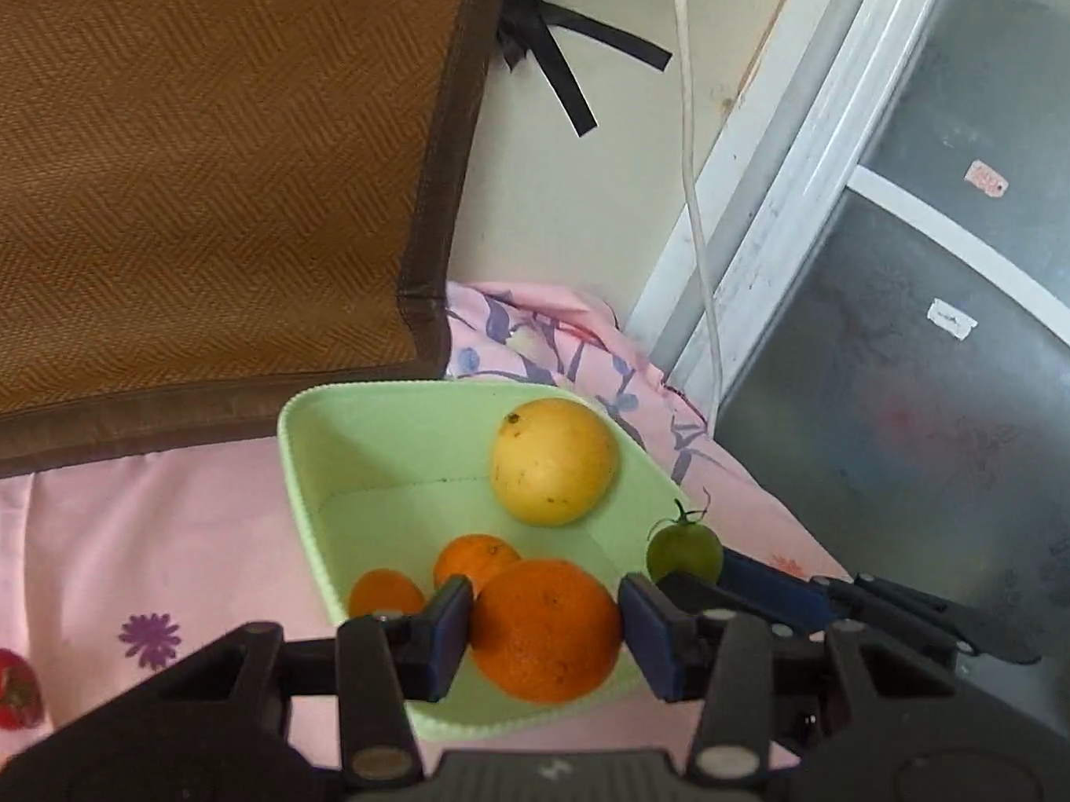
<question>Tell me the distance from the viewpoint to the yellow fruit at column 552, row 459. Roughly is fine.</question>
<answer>About 27 centimeters.</answer>
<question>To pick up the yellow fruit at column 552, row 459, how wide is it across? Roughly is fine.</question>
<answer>About 6 centimeters.</answer>
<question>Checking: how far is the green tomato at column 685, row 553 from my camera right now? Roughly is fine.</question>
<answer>About 21 centimeters.</answer>
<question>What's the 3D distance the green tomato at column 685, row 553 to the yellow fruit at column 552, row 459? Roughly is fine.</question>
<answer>About 9 centimeters.</answer>
